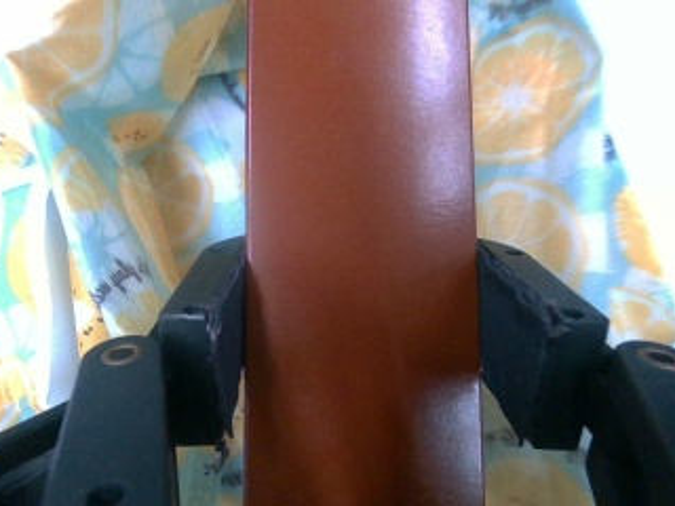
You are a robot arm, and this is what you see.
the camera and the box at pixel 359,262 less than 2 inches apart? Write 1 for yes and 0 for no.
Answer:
0
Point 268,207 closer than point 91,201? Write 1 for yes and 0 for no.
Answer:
1
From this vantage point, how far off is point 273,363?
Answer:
3.3 inches
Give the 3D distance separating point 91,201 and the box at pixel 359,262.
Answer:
2.8 inches
